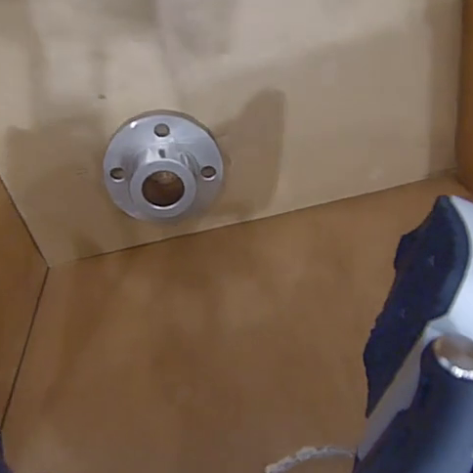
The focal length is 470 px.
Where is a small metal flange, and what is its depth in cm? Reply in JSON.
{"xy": [163, 164], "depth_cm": 20.4}
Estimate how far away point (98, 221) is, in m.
0.237
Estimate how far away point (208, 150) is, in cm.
21.2
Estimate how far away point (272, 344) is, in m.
0.176
